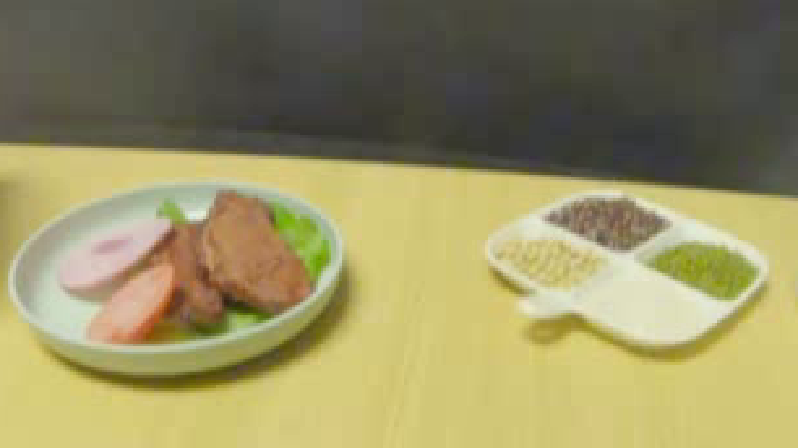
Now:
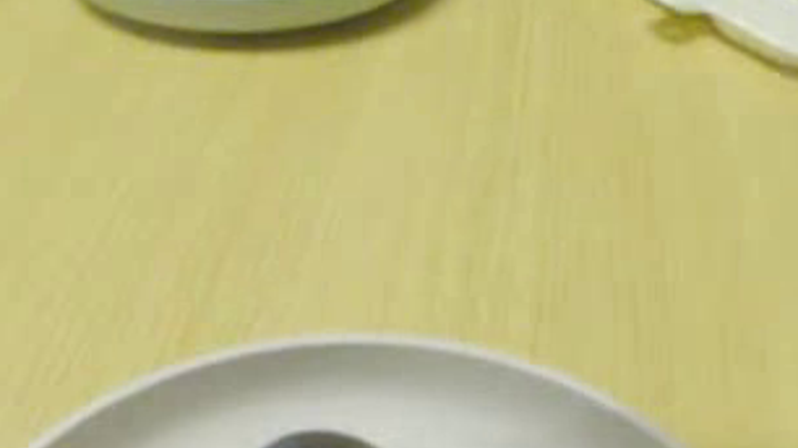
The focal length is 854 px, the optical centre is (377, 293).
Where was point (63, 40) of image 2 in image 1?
[24, 376]
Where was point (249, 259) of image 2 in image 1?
out of view
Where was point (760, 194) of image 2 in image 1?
out of view
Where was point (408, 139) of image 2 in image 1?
out of view
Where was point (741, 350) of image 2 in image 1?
out of view
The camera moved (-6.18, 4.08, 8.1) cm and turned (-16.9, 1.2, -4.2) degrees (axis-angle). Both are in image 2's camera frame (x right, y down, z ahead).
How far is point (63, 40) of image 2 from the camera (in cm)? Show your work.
In image 1: (24, 376)
Lens distortion: too large to triangulate
Depth ≈ 37.1 cm
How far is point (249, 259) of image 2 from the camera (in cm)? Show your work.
In image 1: out of view, so can't triangulate
Depth ≈ 28.6 cm
